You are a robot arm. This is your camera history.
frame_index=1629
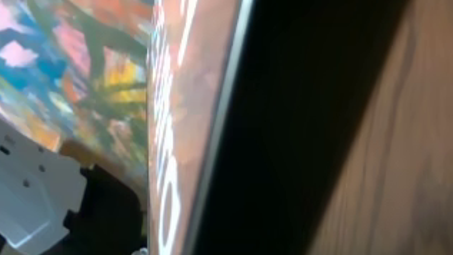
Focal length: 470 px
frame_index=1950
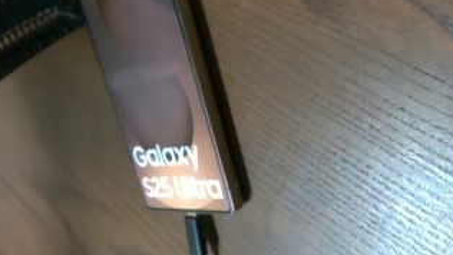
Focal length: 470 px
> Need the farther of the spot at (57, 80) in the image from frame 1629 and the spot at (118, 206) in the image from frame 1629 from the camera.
The spot at (57, 80) in the image from frame 1629
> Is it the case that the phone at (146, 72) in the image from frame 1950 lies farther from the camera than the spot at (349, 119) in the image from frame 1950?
Yes
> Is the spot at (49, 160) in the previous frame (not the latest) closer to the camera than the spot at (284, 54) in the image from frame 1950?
No
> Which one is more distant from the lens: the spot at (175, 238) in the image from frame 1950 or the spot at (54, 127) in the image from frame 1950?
The spot at (54, 127) in the image from frame 1950
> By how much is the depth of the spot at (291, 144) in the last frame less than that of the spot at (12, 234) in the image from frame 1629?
9.6 cm
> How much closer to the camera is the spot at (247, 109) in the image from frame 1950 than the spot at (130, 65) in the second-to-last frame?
97.8 cm
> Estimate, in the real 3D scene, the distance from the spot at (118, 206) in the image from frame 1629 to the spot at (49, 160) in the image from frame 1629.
About 6.5 cm
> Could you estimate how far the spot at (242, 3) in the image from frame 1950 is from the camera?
About 20.5 cm
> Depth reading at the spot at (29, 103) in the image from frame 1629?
About 154.1 cm
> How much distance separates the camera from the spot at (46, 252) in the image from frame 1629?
About 31.4 cm
